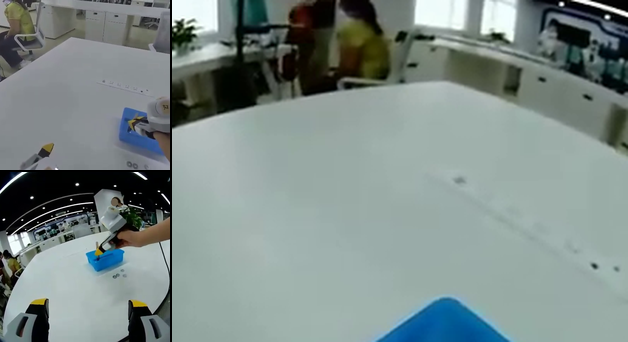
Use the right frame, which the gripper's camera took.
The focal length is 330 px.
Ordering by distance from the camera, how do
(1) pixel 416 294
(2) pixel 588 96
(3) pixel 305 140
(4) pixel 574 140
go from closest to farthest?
(1) pixel 416 294, (3) pixel 305 140, (4) pixel 574 140, (2) pixel 588 96

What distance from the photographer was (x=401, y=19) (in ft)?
13.28

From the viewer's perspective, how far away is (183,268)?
232 millimetres

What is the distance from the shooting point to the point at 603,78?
4242 mm

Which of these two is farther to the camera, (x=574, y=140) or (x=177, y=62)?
(x=177, y=62)

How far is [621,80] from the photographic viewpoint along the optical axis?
4015 millimetres

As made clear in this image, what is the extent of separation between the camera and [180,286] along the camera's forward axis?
21.3cm

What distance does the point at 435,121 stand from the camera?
64.6 centimetres

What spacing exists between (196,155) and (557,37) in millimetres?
5612

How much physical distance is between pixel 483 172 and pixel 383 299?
27.9 cm

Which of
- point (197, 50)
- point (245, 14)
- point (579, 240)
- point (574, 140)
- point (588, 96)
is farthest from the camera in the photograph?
point (197, 50)

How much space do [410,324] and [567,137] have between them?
698 mm

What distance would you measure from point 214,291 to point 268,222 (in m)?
0.10

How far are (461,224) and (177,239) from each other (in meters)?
0.29

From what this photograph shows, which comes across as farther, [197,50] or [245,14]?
[197,50]

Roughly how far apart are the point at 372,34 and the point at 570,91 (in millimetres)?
1493

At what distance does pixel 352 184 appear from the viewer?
388 millimetres

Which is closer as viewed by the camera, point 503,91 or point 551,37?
point 503,91

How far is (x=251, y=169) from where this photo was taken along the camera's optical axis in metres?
0.40

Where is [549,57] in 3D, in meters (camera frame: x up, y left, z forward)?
(1.961, -2.500, 4.844)

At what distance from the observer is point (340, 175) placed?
16.00 inches

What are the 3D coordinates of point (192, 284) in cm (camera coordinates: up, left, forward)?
(-8.8, 17.1, 21.8)

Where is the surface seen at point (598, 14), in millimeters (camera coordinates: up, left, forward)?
(2958, -3561, 4615)
